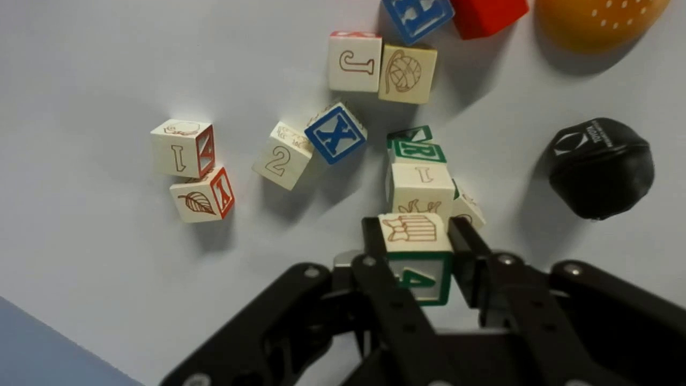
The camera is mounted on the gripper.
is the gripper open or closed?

closed around an object

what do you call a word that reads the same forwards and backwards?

a palindrome

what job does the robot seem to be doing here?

picking up or stacking toy blocks

Estimate the camera's range to the point at 43,362.

398 mm

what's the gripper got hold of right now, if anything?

it has a wooden toy block with a green-framed side between its fingers.

